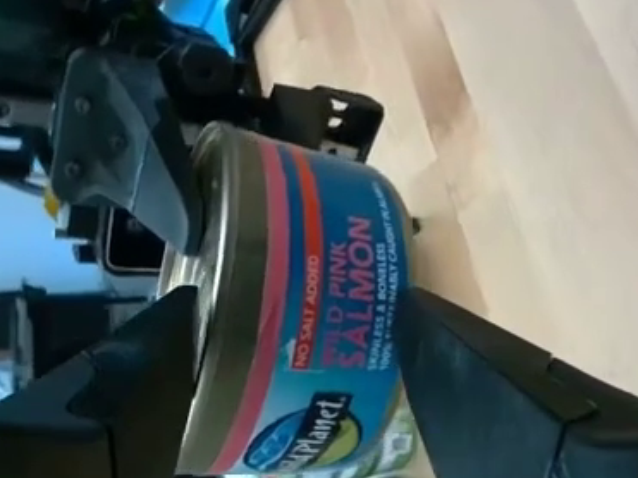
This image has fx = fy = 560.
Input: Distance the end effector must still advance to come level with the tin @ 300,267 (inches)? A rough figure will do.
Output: Approx. 1 in.
